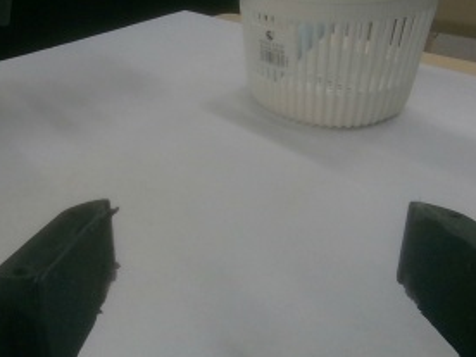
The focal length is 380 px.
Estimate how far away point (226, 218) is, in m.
0.232
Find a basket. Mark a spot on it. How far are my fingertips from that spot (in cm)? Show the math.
Where the fingertips would meet: at (251, 216), depth ≈ 11.2 cm
Basket: at (335, 59), depth ≈ 26.9 cm
Forward = object depth - fingertip depth = 26.9 - 11.2 = 15.7 cm
Right of the fingertips ≈ 7.3 cm
Down from the fingertips ≈ -10.4 cm
Straight-line distance = √(forward² + right² + down²) = √(15.7² + 7.3² + (-10.4)²) = 20.2 cm
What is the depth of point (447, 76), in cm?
36.5
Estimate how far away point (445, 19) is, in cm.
149.0
